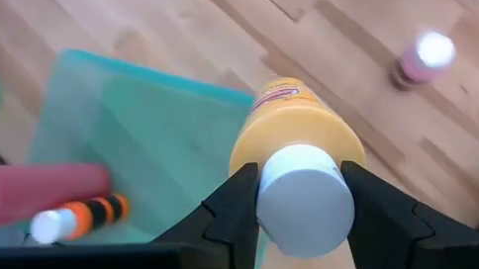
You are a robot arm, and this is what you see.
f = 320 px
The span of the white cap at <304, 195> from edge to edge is 2.5 cm.
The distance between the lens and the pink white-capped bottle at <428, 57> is 24.0 cm.
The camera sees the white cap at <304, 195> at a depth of 8.5 cm.
